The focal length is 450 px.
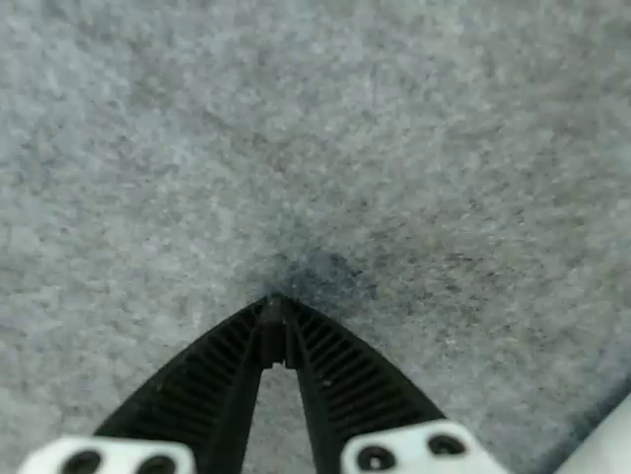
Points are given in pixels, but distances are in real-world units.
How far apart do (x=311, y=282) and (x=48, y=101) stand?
72 millimetres

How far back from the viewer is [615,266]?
11.5 centimetres

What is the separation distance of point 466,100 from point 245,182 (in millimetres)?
52

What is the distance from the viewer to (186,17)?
0.290 ft

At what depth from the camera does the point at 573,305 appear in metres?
0.120

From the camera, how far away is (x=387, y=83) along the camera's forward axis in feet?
0.310

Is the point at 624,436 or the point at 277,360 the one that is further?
the point at 624,436

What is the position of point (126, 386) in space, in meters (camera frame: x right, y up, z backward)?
(-0.051, -0.044, -0.129)

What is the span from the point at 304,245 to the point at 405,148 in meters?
0.033

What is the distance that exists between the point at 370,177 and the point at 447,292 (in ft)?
0.127

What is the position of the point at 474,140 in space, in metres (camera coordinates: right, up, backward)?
(0.038, 0.020, -0.100)

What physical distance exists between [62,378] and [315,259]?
3.16 inches

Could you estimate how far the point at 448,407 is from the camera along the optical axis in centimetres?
13.4

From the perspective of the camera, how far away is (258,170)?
0.102 m

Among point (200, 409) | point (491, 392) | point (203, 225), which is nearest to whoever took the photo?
point (200, 409)

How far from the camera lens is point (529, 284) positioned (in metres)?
0.117

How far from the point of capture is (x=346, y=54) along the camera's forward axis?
9.2 cm

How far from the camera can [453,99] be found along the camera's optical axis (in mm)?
96

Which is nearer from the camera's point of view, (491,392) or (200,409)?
(200,409)

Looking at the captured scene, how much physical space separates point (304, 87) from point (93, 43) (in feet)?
0.141

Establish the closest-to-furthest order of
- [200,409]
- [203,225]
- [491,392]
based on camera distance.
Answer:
[200,409]
[203,225]
[491,392]

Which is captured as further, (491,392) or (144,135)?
(491,392)

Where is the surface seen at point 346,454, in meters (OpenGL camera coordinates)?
(0.007, -0.035, -0.072)
